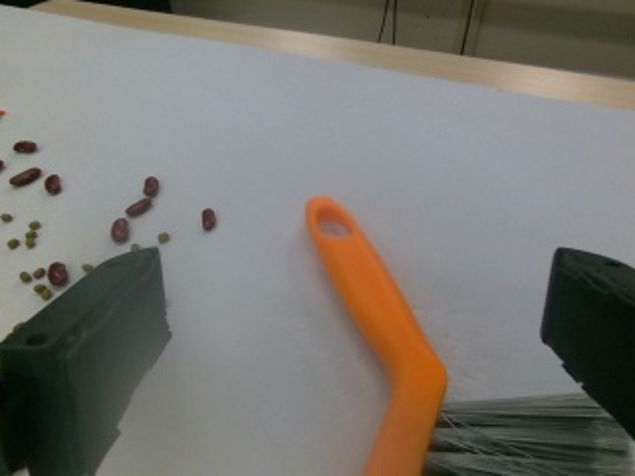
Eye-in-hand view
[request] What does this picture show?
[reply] It shows an orange-handled brush on a white tabletop, with scattered dark red beans and small green beans to the left and dark gripper fingers at the sides.
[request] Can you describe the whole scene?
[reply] A white table with a light wood-coloured edge fills most of the view. A brush with an orange handle and greyish bristles lies on it, and dark red and small green beans are scattered on the left. Two dark gripper fingers reach in from the left and right sides.
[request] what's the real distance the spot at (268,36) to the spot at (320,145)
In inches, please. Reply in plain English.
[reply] About 9.7 in.
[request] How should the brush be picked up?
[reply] Grip it firmly by its handle and keep clear of the bristles so they don't get bent.
